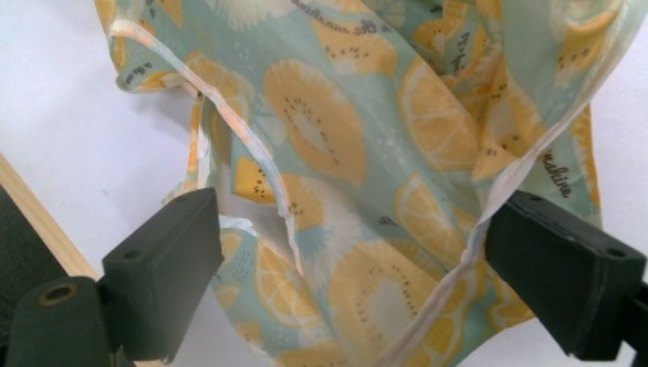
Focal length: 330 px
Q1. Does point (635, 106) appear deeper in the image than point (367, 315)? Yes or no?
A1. yes

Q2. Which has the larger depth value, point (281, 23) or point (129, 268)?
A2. point (281, 23)

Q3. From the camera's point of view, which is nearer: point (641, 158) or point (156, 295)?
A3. point (156, 295)

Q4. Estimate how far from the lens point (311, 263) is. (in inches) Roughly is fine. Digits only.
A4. 4

